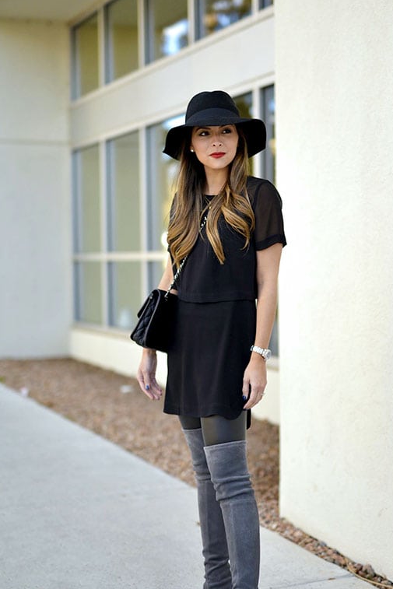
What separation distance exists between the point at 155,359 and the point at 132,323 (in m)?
7.27

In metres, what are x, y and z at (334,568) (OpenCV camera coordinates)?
(0.62, 1.23, 4.38)

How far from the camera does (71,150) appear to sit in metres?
12.4

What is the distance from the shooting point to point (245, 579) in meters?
3.34

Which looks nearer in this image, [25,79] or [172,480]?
[172,480]

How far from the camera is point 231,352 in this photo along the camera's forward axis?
3405mm

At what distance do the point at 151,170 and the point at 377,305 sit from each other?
20.6 ft

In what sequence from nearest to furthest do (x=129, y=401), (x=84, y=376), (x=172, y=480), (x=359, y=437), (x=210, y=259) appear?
(x=210, y=259) → (x=359, y=437) → (x=172, y=480) → (x=129, y=401) → (x=84, y=376)

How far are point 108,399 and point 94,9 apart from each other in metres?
4.85

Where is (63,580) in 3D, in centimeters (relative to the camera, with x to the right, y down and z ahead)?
(-59, 126, 431)

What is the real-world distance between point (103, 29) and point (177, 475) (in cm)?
654

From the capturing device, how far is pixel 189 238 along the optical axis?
350 cm

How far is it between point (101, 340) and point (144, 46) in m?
3.42

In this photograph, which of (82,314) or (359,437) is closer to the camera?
(359,437)

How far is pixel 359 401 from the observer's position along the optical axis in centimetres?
433

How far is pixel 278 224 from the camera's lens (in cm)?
342

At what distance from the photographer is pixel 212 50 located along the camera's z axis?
28.1 ft

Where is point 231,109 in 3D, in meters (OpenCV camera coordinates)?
(0.13, -0.68, 3.58)

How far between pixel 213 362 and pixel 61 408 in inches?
225

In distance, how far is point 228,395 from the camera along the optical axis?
338 cm

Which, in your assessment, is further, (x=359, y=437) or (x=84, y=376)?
(x=84, y=376)

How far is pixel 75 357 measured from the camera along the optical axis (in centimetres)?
1232

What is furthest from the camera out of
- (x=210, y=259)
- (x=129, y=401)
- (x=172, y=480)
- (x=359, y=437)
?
(x=129, y=401)
